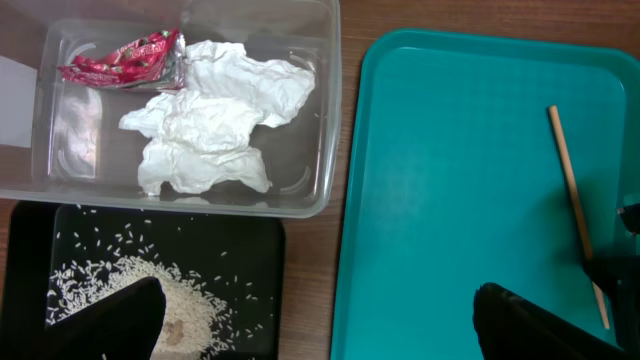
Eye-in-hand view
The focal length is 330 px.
At which pixel can you see the red wrapper, and how far away, in millimeters? Answer "None" if you can't see it.
Answer: (126, 58), 320 mm
Shift the hand to face the white sticker at (15, 100): how much over and up or down in millimeters? Positive means left and down. Answer "None" if you can't see it.
Answer: +291, -6
